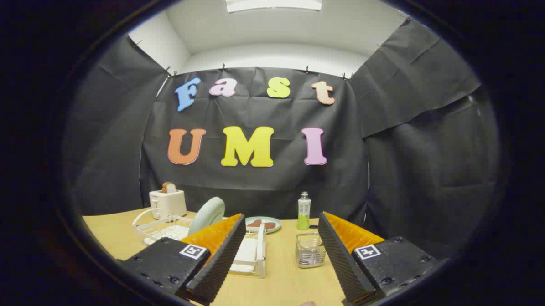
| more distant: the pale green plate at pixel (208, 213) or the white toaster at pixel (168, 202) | the white toaster |
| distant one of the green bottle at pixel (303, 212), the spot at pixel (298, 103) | the spot at pixel (298, 103) |
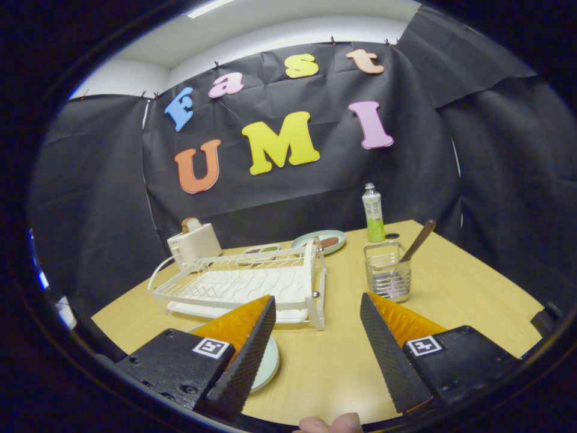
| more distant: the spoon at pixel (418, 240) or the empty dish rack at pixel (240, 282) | the empty dish rack |
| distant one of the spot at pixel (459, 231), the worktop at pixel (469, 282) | the spot at pixel (459, 231) |
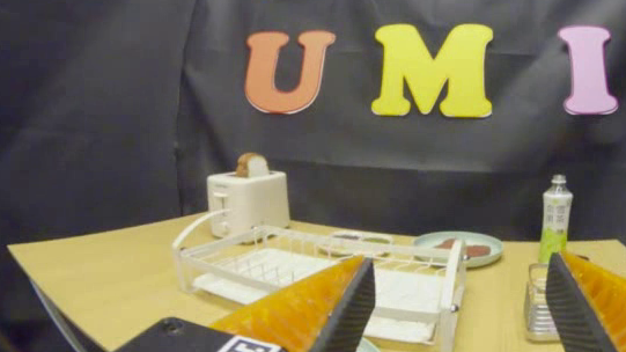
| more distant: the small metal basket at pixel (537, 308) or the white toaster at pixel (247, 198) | the white toaster |
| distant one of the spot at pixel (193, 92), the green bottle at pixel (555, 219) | the spot at pixel (193, 92) |
